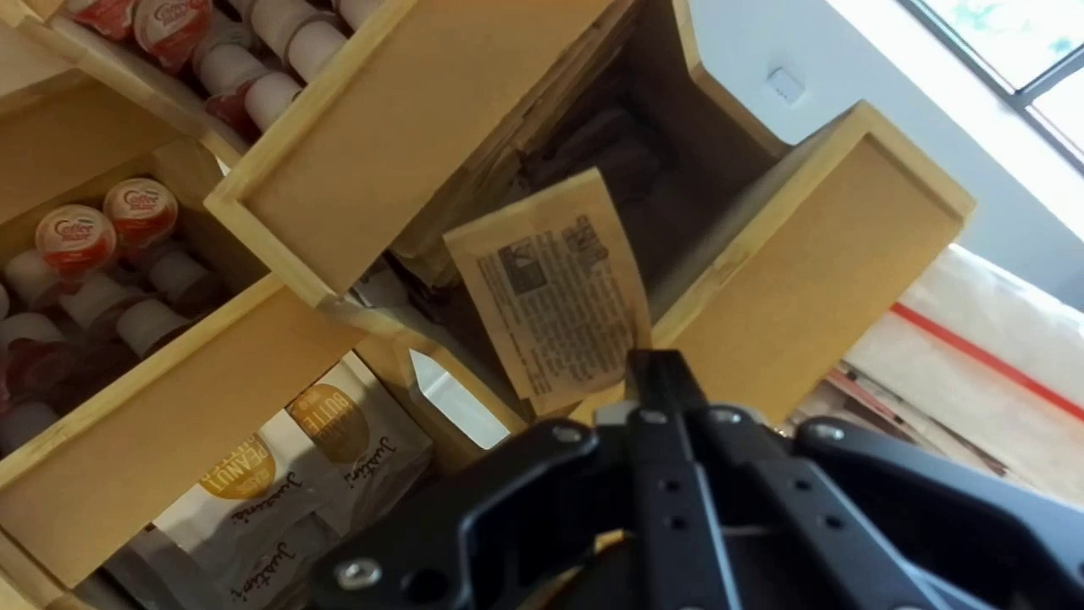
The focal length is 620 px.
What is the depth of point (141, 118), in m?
0.292
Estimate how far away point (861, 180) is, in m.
0.196
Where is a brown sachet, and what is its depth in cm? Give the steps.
Position in the image: (558, 297)
Endpoints: (519, 201), (602, 389)
Apparent size = √((602 - 519)² + (389 - 201)²) = 206 px
Actual size ≈ 6.0 cm
Depth = focal length × actual size / apparent size = 620 × 6.0 / 206 = 18.1 cm
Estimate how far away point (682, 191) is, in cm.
33.9
